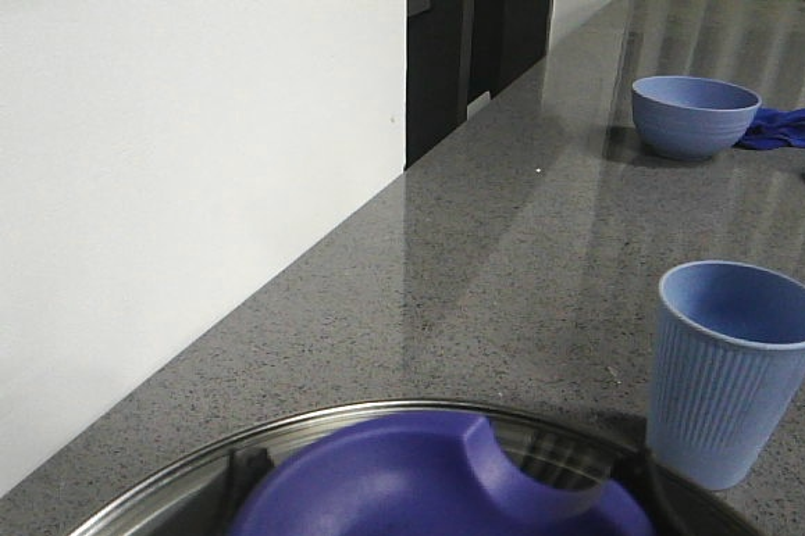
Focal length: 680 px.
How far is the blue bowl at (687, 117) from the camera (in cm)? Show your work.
Actual size: about 13.1 cm
Edges: (632, 111), (748, 125)
Apparent size = sqrt((748 - 632)^2 + (125 - 111)^2) = 117 px
Depth = focal length * actual size / apparent size = 680 * 13.1 / 117 = 76.1 cm
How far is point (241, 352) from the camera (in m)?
0.457
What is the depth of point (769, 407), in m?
0.342
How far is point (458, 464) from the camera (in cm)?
11.3
